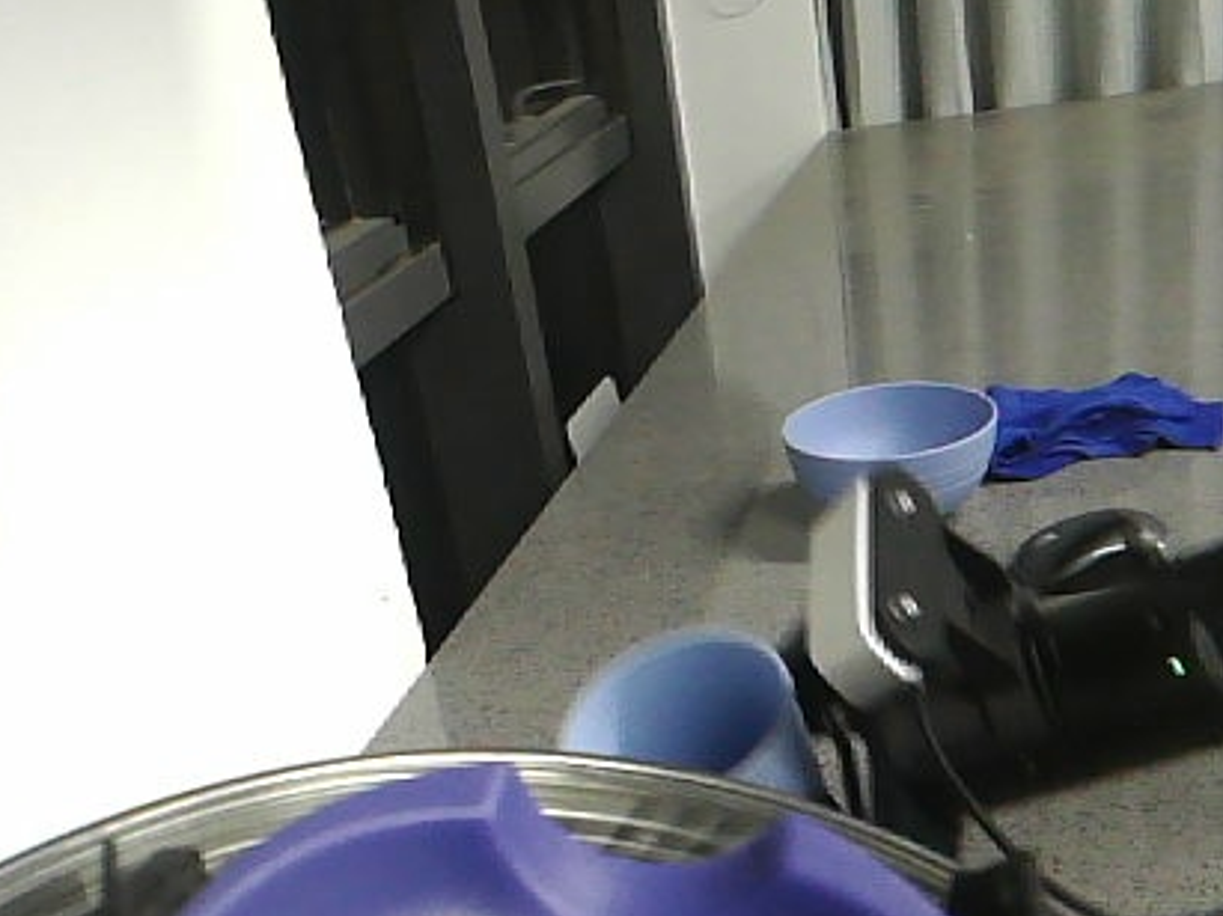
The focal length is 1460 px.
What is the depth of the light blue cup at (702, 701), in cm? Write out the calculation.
Real span ≈ 7.7 cm
Edge pixels: (592, 679), (803, 721)
Span in the image = √((803 - 592)² + (721 - 679)²) = 215 px
Distance from the camera = focal length × real span / span in the image = 1460 × 7.7 / 215 = 52.3 cm
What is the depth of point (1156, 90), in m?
2.34
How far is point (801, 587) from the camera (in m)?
0.94
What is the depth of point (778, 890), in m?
0.09
